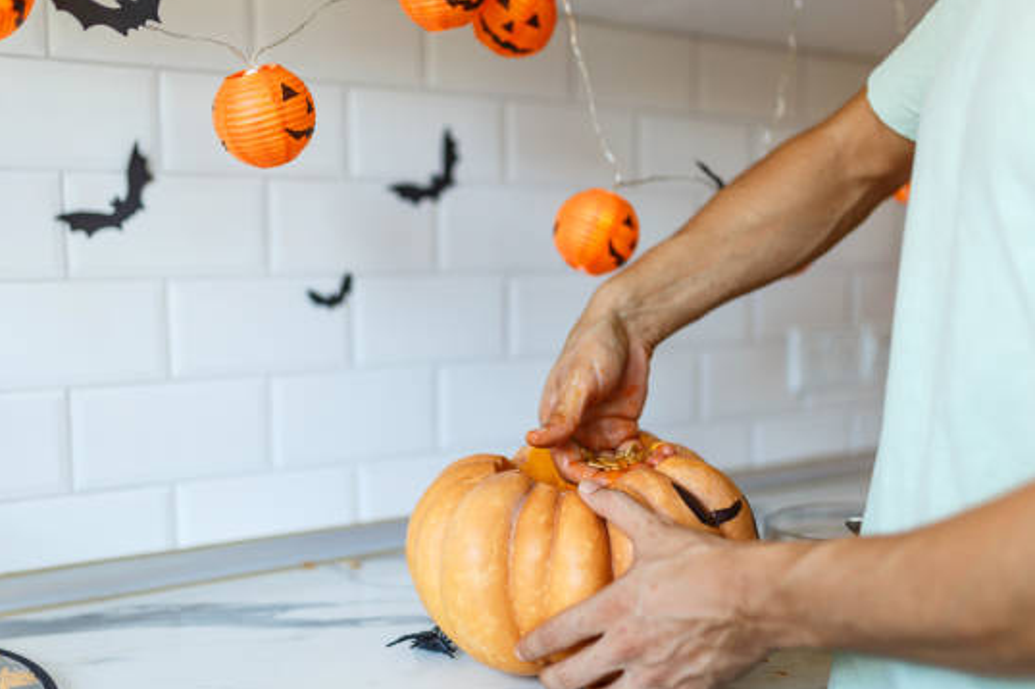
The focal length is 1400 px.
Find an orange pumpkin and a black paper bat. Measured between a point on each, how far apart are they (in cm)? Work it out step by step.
Orange pumpkin: at (545, 537), depth ~ 96.8 cm
Black paper bat: at (118, 204), depth ~ 123.7 cm
Gap across the image ~ 44.6 cm
Depth gap = 123.7 - 96.8 = 26.9 cm
Total distance = sqrt(gap across the image**2 + depth gap**2) = sqrt(44.6**2 + 26.9**2) = 52.1 cm
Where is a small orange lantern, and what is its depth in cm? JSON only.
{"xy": [264, 116], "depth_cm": 99.1}
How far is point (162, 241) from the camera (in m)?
1.265
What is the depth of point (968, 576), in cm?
78.3
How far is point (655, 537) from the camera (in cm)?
92.2
